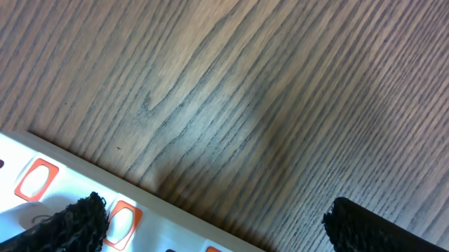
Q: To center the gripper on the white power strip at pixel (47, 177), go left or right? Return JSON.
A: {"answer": "left"}
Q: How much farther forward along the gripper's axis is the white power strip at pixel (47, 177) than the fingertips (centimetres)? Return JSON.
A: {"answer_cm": 2.8}
